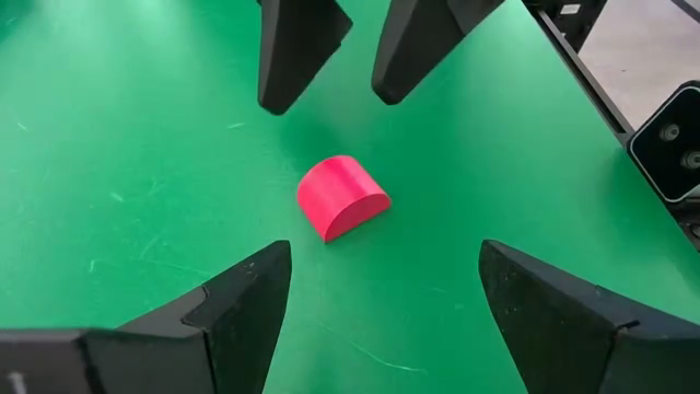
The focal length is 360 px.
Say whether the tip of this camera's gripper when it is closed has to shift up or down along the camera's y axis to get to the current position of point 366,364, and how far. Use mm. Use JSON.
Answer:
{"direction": "down", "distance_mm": 44}

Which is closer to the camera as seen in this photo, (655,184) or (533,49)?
(655,184)

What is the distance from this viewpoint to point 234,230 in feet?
0.569

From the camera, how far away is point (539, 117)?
0.703 ft

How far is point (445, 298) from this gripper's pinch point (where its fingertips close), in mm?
54

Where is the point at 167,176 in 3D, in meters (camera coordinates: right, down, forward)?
(-0.103, -0.013, 0.196)

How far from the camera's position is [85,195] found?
190mm

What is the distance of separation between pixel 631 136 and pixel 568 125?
32 mm

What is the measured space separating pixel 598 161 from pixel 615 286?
7.5 centimetres

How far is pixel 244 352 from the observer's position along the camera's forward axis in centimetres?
7.4

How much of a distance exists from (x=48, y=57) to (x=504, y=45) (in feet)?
1.153

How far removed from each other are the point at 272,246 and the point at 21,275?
0.480 ft

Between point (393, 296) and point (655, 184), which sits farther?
point (655, 184)

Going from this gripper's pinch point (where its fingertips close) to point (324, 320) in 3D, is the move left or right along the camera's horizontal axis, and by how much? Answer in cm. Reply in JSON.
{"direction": "left", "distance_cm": 2.2}

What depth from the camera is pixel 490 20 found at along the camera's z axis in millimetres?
286

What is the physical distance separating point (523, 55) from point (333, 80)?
0.458 ft

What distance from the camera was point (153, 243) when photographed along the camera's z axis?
0.171 metres

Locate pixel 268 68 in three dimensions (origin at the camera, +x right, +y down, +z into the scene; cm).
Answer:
(-3.2, -5.1, 13.5)

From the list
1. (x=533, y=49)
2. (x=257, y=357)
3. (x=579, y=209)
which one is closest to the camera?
(x=257, y=357)

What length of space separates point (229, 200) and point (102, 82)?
0.158 meters

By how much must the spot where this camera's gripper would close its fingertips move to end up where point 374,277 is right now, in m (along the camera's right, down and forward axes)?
(-0.001, 0.015, 0.047)

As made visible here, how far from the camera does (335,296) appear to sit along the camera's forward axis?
152 mm

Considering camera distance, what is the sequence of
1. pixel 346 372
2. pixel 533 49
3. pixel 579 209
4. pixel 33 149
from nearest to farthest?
pixel 346 372 < pixel 579 209 < pixel 33 149 < pixel 533 49

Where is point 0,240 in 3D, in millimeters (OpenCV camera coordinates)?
(-175, 19, 174)

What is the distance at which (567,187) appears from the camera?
7.16 inches

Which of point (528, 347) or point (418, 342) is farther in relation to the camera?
point (418, 342)

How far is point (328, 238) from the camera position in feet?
0.536
